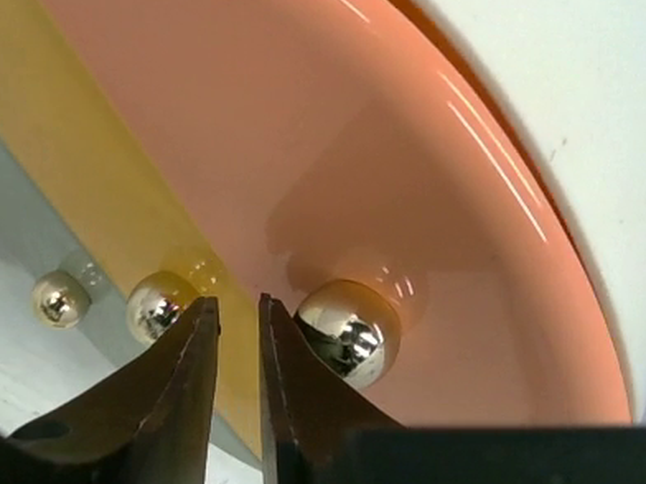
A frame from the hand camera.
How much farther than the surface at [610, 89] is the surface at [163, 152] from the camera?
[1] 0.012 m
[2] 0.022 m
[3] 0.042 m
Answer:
2
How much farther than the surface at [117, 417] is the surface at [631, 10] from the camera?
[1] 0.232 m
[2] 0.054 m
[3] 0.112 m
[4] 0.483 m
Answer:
2
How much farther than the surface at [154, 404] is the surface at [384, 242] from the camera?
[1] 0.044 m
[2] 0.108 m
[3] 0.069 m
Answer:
1
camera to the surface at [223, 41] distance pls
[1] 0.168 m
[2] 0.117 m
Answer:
2
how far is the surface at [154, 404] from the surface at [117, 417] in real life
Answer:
0.006 m
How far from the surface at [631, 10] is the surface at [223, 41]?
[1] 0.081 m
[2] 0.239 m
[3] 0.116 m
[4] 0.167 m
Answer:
1
